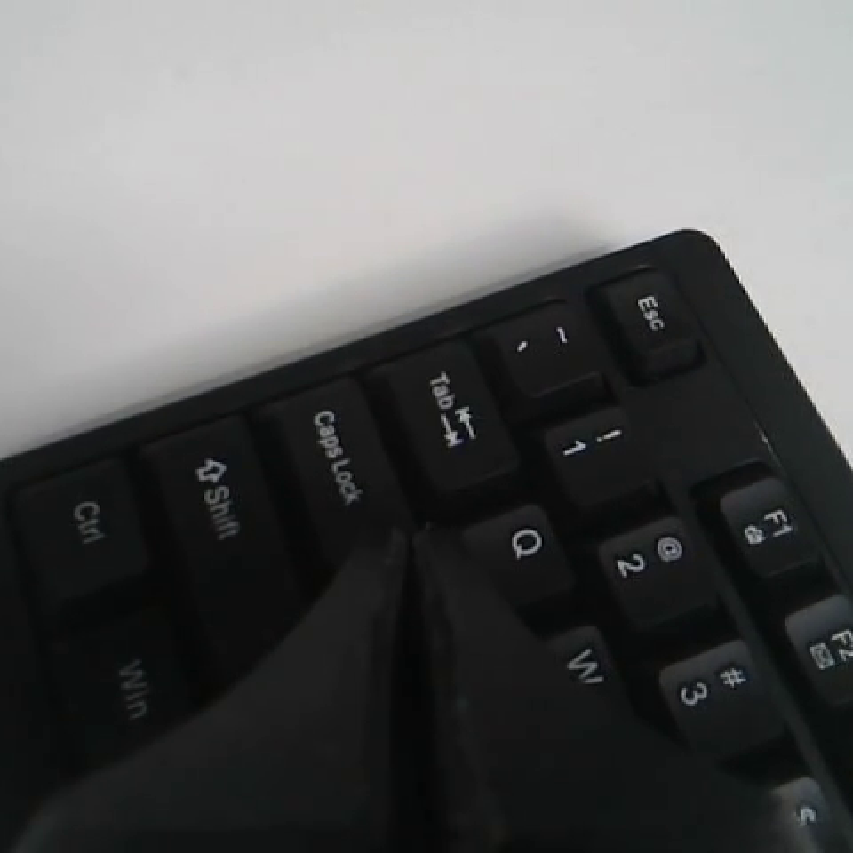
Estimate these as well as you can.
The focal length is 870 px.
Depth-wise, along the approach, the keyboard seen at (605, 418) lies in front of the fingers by 27 millimetres.
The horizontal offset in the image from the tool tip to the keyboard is 32 millimetres right.
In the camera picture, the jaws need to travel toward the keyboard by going up.
